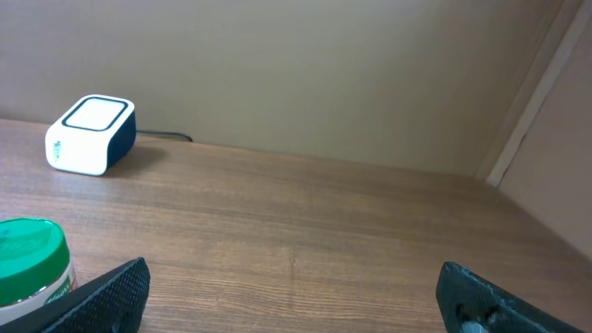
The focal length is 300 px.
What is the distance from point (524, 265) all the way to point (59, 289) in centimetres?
56.2

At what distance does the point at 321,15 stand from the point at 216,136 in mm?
309

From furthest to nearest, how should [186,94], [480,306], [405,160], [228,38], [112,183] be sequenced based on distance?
[405,160] → [186,94] → [228,38] → [112,183] → [480,306]

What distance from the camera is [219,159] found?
57.2 cm

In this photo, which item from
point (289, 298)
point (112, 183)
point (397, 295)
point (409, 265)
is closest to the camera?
point (289, 298)

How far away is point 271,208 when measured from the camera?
0.45m

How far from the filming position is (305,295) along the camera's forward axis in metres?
0.32

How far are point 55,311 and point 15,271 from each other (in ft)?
0.62

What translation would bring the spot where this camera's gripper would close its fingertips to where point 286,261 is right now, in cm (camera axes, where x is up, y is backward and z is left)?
(-8.0, -26.5, 0.8)

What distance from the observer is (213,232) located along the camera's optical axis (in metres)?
0.38

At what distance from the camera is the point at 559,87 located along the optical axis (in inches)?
23.12

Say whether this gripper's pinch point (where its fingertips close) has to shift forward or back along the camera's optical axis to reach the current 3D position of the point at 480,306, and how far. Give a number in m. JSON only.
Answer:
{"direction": "back", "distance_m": 0.021}

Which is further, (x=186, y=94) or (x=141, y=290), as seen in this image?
(x=186, y=94)

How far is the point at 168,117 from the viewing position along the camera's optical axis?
60.1 cm

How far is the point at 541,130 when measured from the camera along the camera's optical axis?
610mm

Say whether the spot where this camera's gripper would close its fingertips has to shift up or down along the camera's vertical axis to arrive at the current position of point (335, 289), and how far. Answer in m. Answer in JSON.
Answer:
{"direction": "down", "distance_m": 0.104}

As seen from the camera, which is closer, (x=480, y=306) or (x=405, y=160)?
(x=480, y=306)

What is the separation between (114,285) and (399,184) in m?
0.59

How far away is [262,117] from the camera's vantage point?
0.61 metres

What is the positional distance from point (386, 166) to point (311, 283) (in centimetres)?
41.7

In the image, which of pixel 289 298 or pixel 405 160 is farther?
pixel 405 160

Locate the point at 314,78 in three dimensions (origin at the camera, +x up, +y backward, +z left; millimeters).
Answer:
(170, -585, -40)

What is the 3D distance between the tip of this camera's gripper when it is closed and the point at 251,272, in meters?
0.26

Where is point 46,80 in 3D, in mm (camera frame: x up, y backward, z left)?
(159, -554, 460)

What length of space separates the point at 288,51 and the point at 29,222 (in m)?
0.46

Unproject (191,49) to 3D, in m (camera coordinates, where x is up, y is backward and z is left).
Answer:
(0.213, -0.548, 0.188)

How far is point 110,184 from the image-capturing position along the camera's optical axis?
44.0 centimetres
